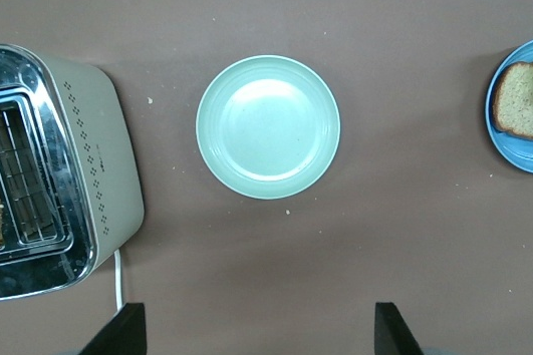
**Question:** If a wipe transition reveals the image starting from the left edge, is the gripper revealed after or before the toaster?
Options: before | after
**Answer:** after

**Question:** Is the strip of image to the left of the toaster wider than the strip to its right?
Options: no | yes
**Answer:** no

